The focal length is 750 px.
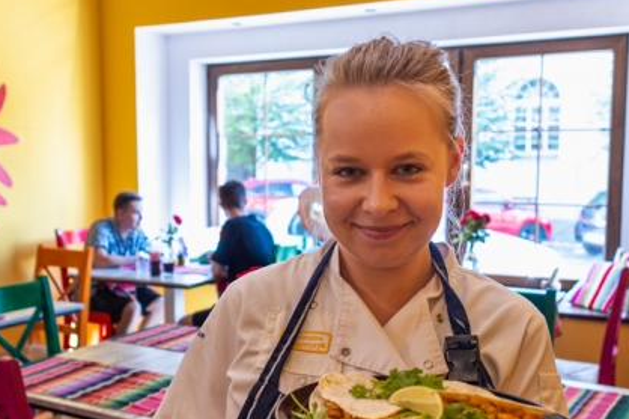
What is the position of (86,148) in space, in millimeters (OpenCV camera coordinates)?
(-1740, -448, 5943)

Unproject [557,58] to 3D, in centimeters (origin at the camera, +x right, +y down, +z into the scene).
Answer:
(157, -96, 487)

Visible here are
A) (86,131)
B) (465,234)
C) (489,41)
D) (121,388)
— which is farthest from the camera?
(86,131)

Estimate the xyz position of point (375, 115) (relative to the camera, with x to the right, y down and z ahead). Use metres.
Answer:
(0.08, -0.12, 0.99)

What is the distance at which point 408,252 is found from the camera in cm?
101

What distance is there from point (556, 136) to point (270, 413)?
4.24 m

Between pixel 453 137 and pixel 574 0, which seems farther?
pixel 574 0

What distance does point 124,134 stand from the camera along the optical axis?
6.06 m

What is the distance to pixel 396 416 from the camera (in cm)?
79

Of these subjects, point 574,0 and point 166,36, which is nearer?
point 574,0

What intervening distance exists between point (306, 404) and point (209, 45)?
551 centimetres

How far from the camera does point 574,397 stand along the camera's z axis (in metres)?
2.13

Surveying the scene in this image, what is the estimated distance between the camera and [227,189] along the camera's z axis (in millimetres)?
4730

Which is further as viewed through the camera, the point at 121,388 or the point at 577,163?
the point at 577,163

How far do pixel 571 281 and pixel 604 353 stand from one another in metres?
1.51

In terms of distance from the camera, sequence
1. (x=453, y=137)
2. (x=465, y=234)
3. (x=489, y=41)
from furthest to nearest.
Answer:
(x=489, y=41) → (x=465, y=234) → (x=453, y=137)

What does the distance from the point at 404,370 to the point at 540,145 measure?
4168 millimetres

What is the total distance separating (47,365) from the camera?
243 centimetres

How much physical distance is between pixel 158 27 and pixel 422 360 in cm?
535

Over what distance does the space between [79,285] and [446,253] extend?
11.4 ft

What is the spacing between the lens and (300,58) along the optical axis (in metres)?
5.79

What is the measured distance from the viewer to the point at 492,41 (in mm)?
5032

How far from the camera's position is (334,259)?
1130 mm
